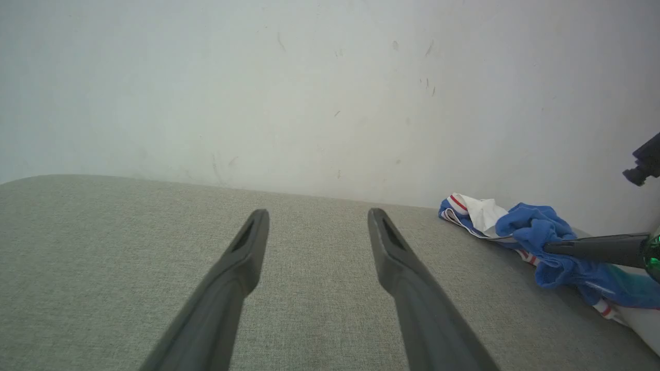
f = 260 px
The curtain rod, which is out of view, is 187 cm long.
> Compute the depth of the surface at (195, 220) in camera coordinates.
Roughly 0.312 m.
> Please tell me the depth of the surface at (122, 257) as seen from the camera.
That's 0.241 m.
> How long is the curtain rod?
The curtain rod is 187 cm long.
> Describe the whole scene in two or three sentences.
Two dark gripper fingers reach over a mostly empty, grey-beige surface covered in fabric-like texture, with a pale, marked wall behind it. On the right lies a crumpled bundle of blue and white cloth with some red stripes. Part of a dark device also shows at the right edge.
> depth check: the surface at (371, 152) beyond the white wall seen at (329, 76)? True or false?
True.
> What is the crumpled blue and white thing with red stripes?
It looks like a bunched-up piece of cloth.
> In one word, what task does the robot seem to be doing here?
Unclear
